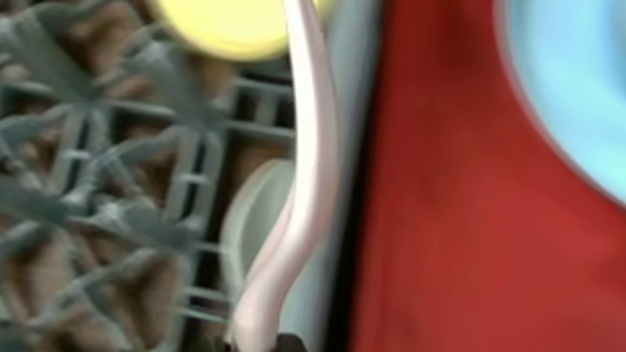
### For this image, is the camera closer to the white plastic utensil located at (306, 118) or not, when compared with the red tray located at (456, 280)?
Yes.

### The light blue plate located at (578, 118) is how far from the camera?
Roughly 28.1 centimeters from the viewpoint.

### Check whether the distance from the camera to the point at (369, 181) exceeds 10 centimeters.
Yes.

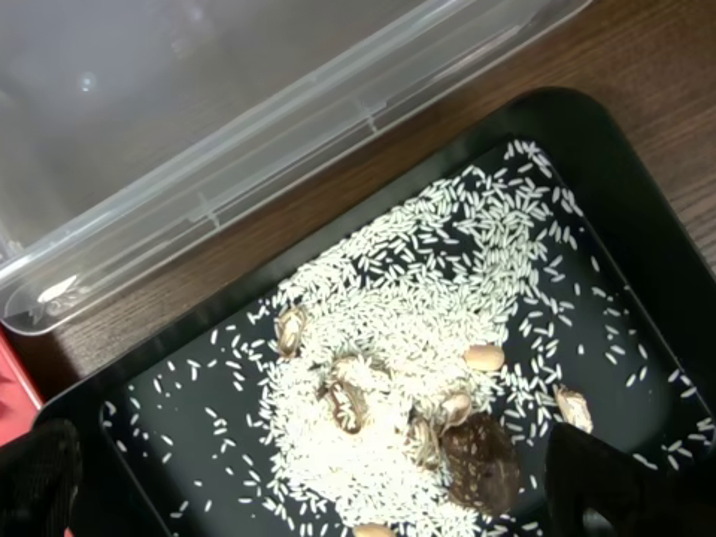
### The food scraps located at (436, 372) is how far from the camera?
Roughly 22.5 centimeters from the viewpoint.

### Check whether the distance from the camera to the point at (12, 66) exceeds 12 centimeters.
Yes.

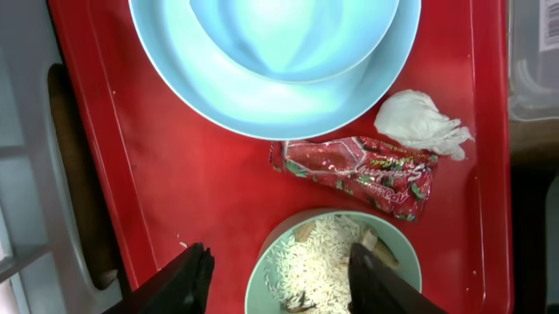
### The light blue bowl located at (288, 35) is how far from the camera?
Roughly 19.4 centimeters from the viewpoint.

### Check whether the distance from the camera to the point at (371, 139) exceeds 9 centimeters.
Yes.

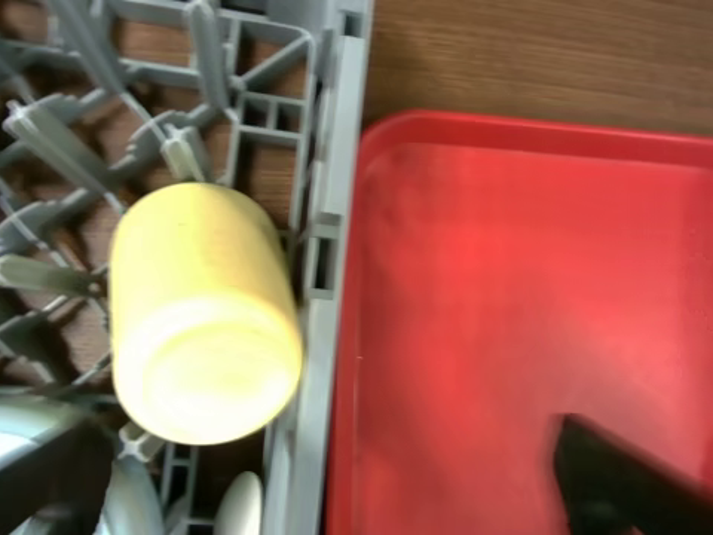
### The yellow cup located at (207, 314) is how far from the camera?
Roughly 13.4 centimeters from the viewpoint.

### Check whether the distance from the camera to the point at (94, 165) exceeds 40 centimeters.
No.

